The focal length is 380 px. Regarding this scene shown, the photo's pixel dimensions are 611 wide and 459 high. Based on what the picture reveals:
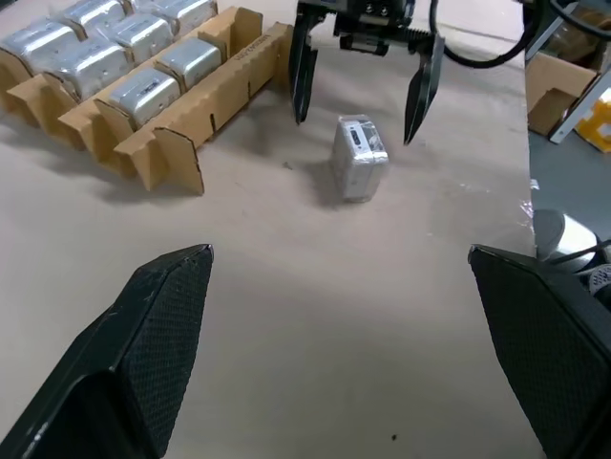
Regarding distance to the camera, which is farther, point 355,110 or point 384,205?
point 355,110

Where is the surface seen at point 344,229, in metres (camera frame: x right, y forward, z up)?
(0.024, 0.236, 0.002)

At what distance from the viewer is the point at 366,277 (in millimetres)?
218

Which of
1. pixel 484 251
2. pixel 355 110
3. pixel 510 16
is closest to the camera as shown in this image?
pixel 484 251

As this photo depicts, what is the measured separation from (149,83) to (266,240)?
0.120 metres

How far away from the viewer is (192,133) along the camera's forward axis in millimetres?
243

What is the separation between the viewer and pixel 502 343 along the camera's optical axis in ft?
0.278

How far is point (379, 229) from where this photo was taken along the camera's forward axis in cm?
23.9

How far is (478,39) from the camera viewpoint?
0.386 m

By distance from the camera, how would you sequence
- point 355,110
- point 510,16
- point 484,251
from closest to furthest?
point 484,251 → point 355,110 → point 510,16

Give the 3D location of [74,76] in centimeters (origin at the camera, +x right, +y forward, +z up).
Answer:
(-14.3, 22.9, 9.7)

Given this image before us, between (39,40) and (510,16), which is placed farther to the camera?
(510,16)

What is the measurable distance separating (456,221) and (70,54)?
272 millimetres

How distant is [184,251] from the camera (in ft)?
0.300

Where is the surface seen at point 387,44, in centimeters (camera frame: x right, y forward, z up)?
(5.5, 25.4, 12.9)

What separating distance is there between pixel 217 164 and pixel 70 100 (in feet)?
0.325

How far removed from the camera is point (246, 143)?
269mm

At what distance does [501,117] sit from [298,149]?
18.5 cm

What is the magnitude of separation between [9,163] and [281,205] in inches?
6.92

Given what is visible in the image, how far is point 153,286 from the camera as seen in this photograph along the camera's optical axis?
0.071m

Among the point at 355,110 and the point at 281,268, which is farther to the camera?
the point at 355,110

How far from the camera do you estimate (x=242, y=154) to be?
262 millimetres

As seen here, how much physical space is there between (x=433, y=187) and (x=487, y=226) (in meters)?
0.044
